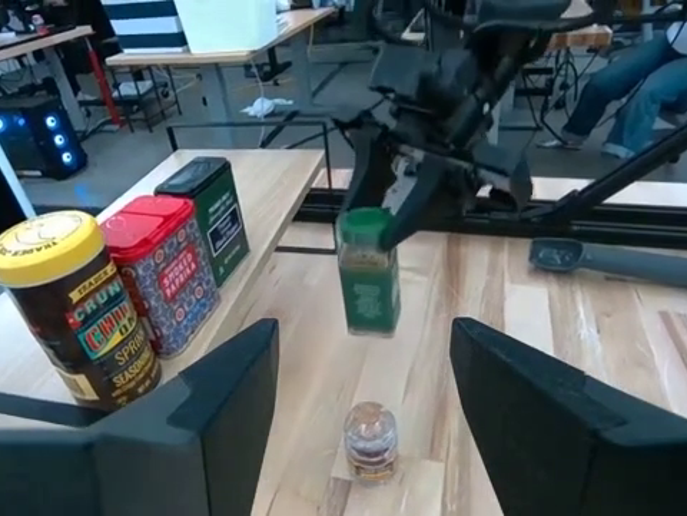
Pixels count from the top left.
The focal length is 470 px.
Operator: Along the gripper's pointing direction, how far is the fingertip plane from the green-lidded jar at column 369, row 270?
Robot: 241 mm.
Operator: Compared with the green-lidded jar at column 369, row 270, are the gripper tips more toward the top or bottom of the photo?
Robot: Bottom.
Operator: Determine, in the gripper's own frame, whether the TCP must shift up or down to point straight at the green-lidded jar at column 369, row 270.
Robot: Down.
